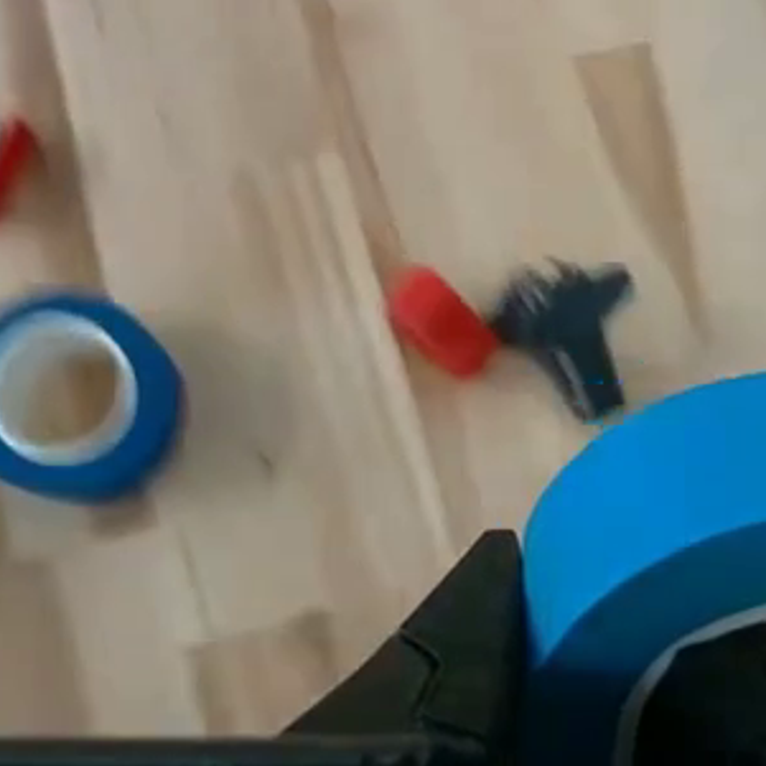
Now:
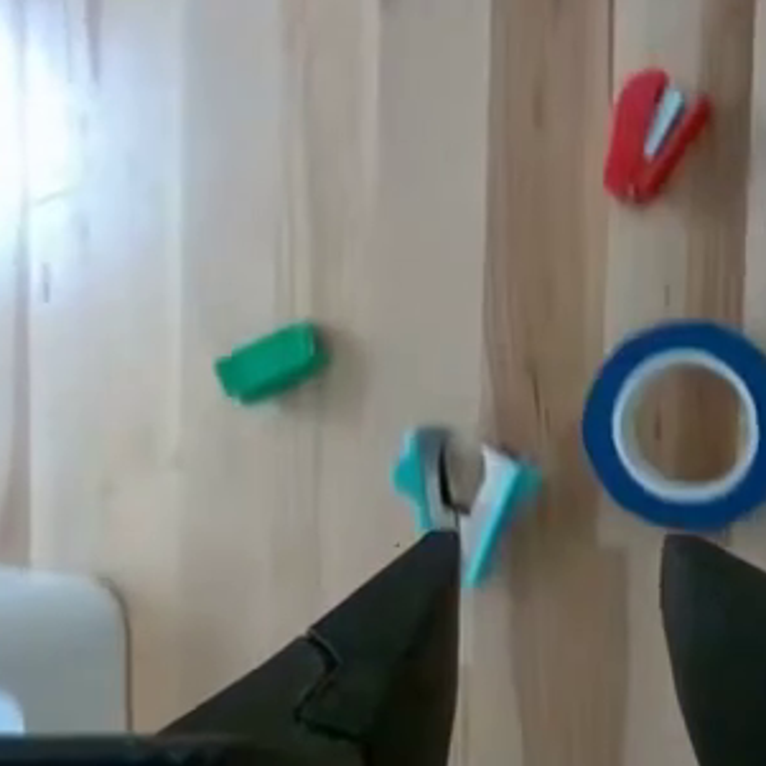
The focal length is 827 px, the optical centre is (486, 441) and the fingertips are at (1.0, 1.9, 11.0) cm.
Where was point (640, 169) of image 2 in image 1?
out of view
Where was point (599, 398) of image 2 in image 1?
out of view
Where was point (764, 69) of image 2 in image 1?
[77, 107]
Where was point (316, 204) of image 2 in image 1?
out of view
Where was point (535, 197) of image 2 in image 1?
out of view
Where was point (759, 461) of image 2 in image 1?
[139, 397]
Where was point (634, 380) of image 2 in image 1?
out of view
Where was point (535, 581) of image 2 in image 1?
out of view
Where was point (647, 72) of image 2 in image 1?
out of view
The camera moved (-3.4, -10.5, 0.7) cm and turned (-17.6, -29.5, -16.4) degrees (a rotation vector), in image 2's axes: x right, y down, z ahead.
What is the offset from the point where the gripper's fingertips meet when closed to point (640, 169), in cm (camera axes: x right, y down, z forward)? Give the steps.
Match in image 1: out of view, so can't triangulate
Depth by eye ~ 25.3 cm
Right of the camera = (x - centre x) * depth / focal length = (640 - 486) * 25.3 / 827 = 4.7 cm
Down from the camera = (y - centre y) * depth / focal length = (169 - 441) * 25.3 / 827 = -8.3 cm
Offset = (right, down, depth) - fingertips = (4.7, -8.3, 25.3) - (1.0, 1.9, 11.0) = (3.7, -10.2, 14.3) cm
Between the fingers? no
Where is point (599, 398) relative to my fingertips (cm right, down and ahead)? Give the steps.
Match in image 1: out of view, so can't triangulate
Depth by eye ~ 25.3 cm
Right of the camera = (x - centre x) * depth / focal length = (599 - 486) * 25.3 / 827 = 3.5 cm
Down from the camera = (y - centre y) * depth / focal length = (398 - 441) * 25.3 / 827 = -1.3 cm
Offset = (right, down, depth) - fingertips = (3.5, -1.3, 25.3) - (1.0, 1.9, 11.0) = (2.5, -3.2, 14.3) cm
Between the fingers? no
